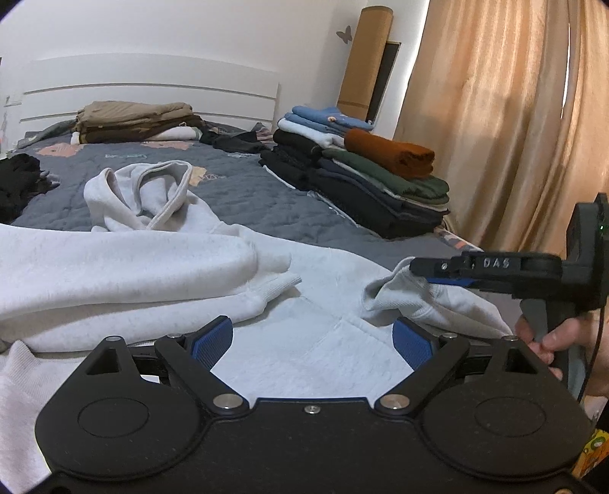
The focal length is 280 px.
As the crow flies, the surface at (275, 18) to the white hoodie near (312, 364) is 2.08 meters.
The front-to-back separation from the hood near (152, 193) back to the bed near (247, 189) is 0.33 meters.
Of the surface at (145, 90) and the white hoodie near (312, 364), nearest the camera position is the white hoodie near (312, 364).
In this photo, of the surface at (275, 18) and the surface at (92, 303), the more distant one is the surface at (275, 18).
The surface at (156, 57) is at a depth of 1.17 meters.
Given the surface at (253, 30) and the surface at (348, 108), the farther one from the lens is the surface at (348, 108).
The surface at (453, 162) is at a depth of 1.37 meters.
